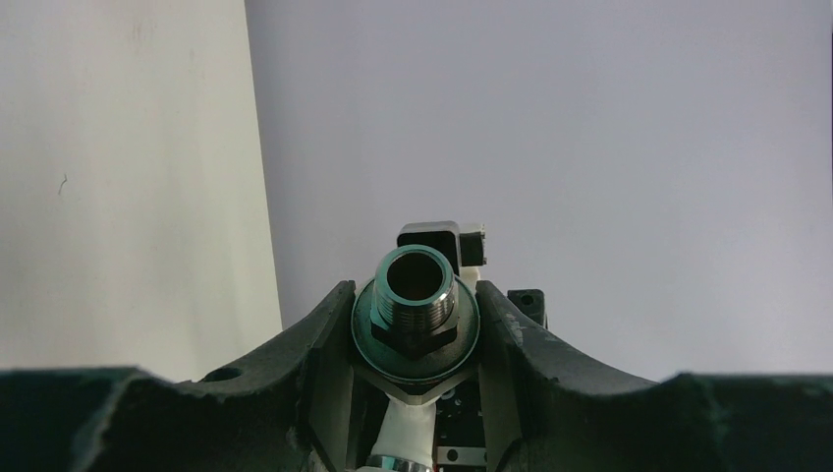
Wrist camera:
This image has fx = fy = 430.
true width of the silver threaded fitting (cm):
2.1
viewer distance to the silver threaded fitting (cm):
11.8
